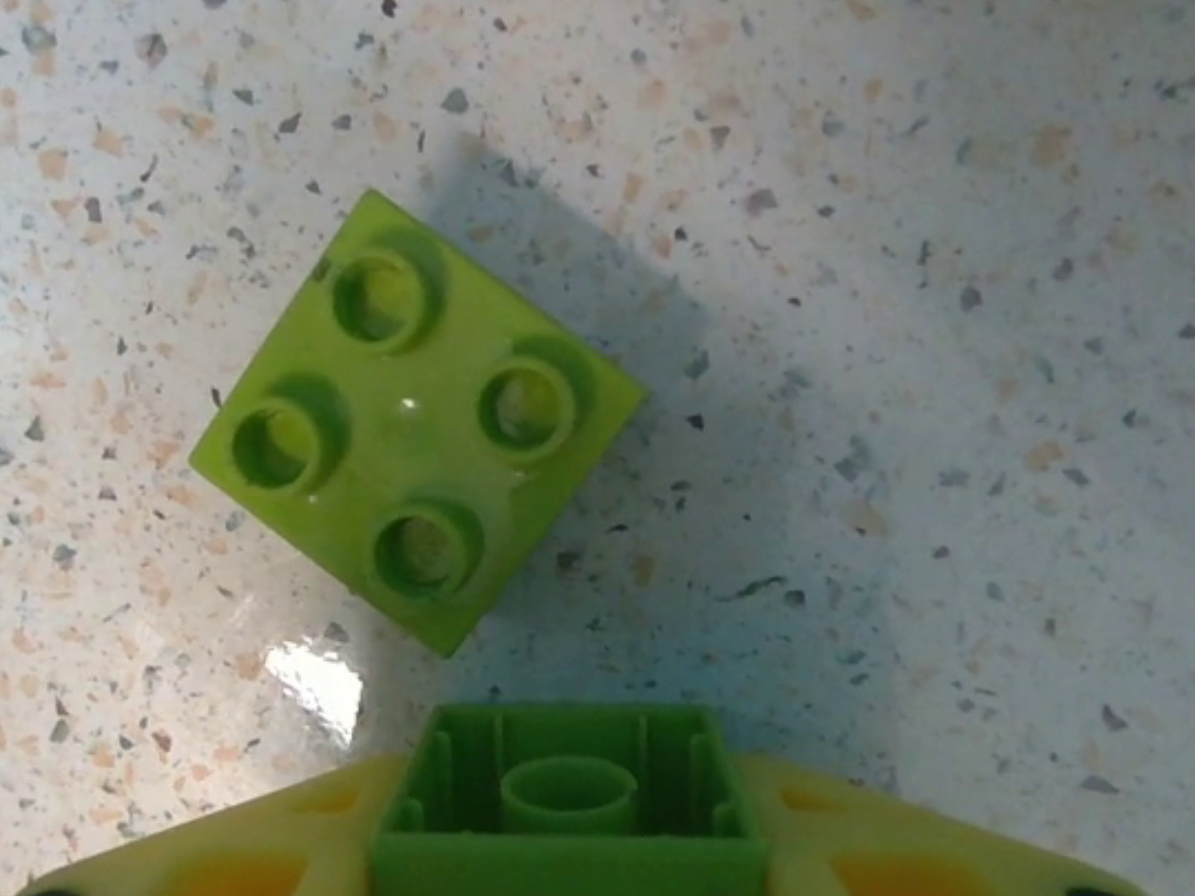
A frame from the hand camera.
Q: I'd like to know the width of the lime green lego at pixel <419, 419>. (in inches) Leave out the unit.
A: 1.2
